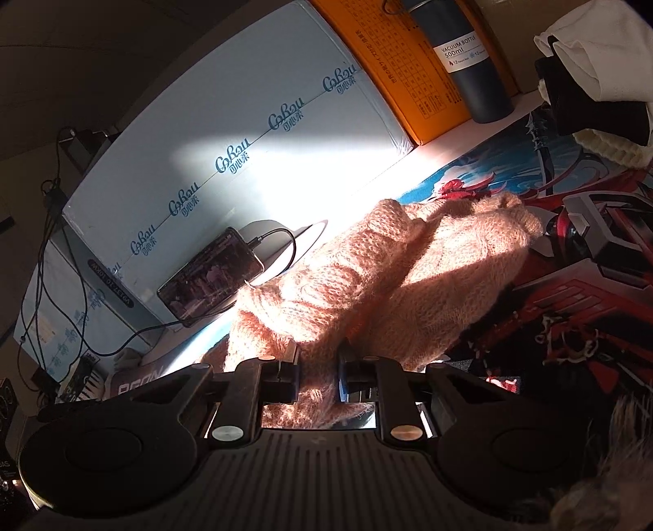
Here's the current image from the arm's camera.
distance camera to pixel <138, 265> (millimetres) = 392
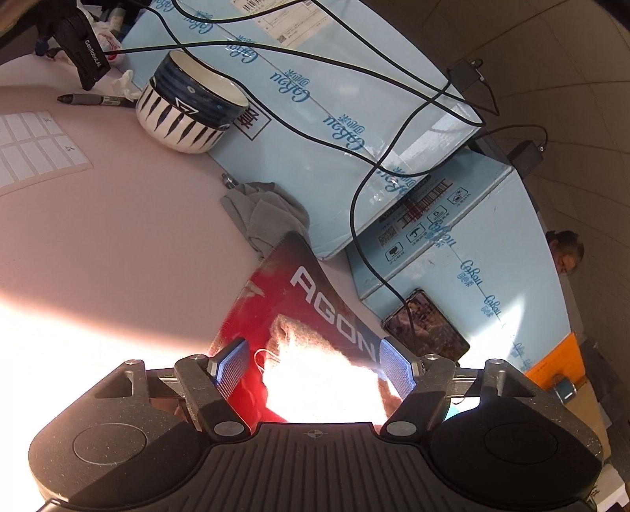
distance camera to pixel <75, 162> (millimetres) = 142
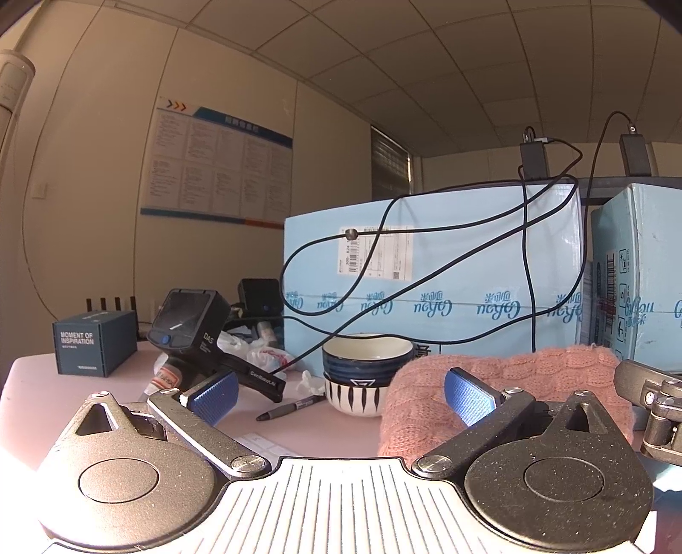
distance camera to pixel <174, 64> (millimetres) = 1451
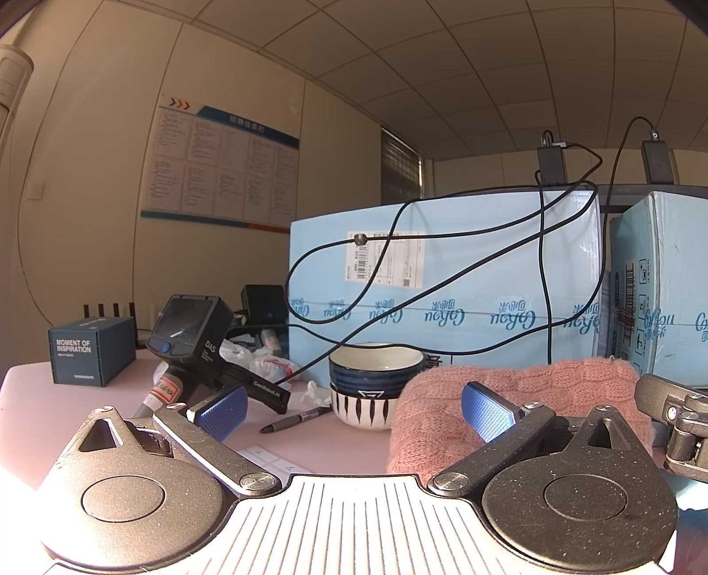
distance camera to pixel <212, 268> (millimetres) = 1797
